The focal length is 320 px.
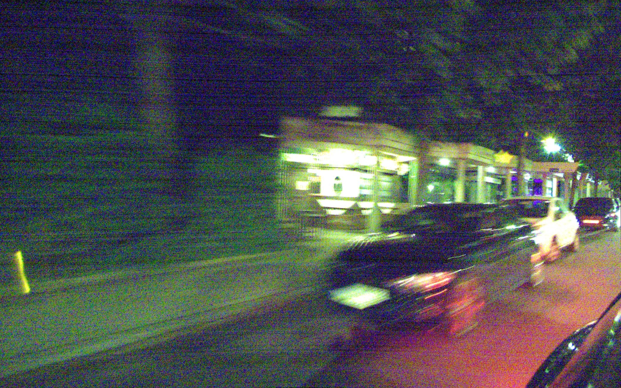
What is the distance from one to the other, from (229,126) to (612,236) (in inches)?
547

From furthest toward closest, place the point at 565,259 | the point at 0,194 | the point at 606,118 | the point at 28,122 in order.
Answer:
the point at 606,118 → the point at 565,259 → the point at 0,194 → the point at 28,122

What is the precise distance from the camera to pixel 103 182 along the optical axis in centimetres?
511

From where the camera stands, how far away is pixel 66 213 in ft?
15.8

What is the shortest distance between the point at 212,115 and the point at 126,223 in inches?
220

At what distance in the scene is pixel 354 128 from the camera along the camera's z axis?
9.47m

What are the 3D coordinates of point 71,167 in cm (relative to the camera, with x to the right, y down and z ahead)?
(-345, -32, 473)

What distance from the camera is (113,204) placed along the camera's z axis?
5.11 m

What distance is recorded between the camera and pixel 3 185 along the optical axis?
4.69m

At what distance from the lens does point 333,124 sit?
30.8 ft

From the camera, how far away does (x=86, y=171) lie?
484cm

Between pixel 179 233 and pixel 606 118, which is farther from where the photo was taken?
pixel 606 118

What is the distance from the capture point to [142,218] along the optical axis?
523cm

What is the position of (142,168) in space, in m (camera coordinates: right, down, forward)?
(-2.79, -0.35, 5.46)

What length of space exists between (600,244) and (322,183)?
8811 mm

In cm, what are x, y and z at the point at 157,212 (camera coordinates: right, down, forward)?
(-255, 37, 550)

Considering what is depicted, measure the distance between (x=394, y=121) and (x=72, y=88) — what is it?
7.85 metres

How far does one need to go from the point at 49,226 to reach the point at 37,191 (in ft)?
2.14

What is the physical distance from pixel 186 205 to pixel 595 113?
76.4 ft

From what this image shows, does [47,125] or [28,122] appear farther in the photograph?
[47,125]

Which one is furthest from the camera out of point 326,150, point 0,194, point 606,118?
point 606,118

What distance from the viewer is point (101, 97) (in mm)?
4655
